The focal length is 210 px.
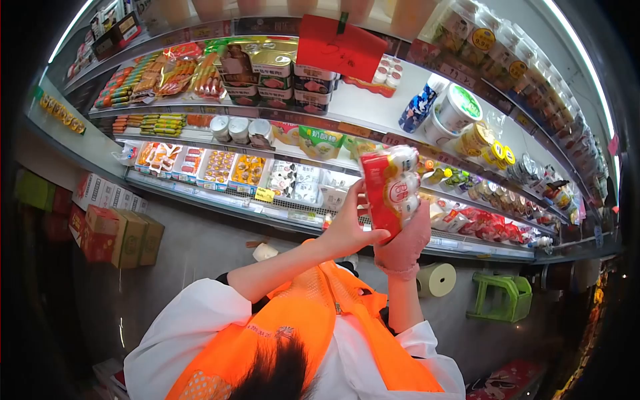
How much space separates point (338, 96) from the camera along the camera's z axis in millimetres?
561

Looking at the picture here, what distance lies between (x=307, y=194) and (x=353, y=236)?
2.432 feet

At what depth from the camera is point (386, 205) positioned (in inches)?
12.08

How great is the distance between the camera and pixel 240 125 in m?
0.69

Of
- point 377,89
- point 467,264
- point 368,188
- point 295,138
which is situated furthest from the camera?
point 467,264

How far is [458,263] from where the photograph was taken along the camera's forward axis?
134.5 centimetres

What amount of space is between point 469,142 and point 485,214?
0.76m

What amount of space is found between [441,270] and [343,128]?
115.0cm

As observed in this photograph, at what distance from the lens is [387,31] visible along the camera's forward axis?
25.4 cm

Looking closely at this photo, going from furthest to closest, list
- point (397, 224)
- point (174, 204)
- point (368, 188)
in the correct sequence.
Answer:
point (174, 204) → point (397, 224) → point (368, 188)

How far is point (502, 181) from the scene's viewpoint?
554mm

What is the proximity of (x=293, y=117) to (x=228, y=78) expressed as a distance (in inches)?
8.88

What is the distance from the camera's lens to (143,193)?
96.8 centimetres

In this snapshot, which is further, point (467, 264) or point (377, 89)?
point (467, 264)

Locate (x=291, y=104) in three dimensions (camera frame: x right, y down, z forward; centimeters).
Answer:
(-8.3, -25.2, 49.6)

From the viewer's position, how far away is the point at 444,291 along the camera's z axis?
3.585ft

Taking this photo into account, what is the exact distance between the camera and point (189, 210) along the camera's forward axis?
43.65 inches

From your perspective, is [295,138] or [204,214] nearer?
[295,138]

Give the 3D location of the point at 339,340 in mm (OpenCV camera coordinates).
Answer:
(21, 180, 215)

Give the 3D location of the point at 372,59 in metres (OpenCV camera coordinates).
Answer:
(0.086, -0.240, 0.285)

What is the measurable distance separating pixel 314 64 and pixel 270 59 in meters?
0.12

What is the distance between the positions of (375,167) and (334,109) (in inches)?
13.51

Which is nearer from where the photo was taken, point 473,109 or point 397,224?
point 397,224
